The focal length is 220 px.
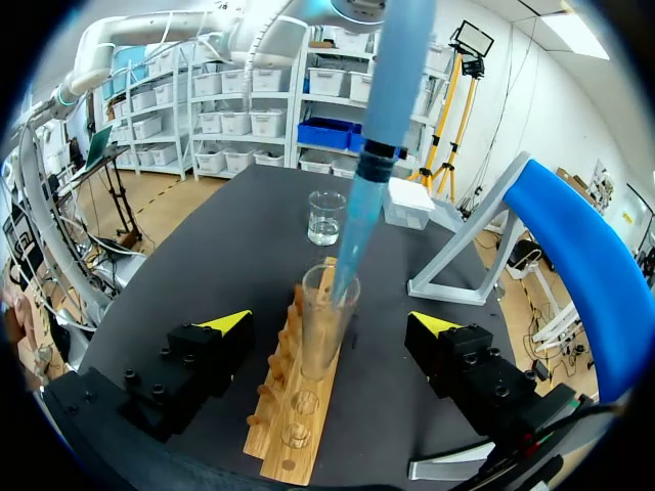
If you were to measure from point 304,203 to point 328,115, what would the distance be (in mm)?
1916

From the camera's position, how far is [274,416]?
6.27 inches

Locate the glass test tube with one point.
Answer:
(328,327)

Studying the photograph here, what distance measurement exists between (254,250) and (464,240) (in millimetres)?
336

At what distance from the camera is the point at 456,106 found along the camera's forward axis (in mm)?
1585

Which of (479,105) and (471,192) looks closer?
(479,105)

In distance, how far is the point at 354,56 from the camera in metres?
1.21

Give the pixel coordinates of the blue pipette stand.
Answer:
[574,267]

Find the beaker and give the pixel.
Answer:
(328, 217)

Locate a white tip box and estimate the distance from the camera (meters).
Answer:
(409, 202), 0.449 meters

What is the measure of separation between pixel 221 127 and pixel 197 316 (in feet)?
6.99

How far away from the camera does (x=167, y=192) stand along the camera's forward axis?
1841mm

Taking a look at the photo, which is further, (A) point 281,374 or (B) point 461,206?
(B) point 461,206

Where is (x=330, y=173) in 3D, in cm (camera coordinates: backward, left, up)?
(-194.5, 1.6, 60.5)

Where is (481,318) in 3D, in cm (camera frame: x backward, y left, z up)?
(-29.7, -26.6, -14.2)

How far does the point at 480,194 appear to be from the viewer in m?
2.12

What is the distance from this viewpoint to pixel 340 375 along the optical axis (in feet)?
0.72

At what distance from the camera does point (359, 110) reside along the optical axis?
6.286ft

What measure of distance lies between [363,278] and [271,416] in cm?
25.1

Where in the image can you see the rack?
(297, 409)

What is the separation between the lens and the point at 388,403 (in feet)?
0.64

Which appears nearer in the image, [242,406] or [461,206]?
[242,406]
